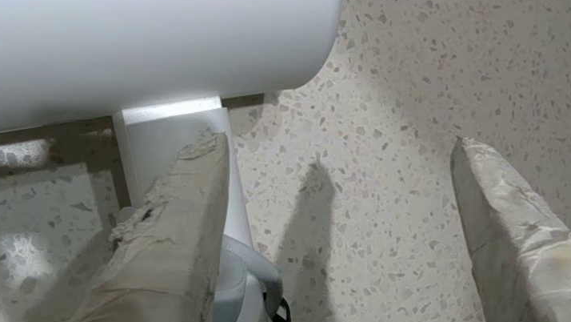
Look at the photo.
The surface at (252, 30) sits 14.1 centimetres from the camera.
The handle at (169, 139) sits 15.0 centimetres from the camera.
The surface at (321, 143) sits 22.0 centimetres from the camera.
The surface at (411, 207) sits 23.7 centimetres from the camera.
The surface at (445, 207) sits 24.6 centimetres from the camera.
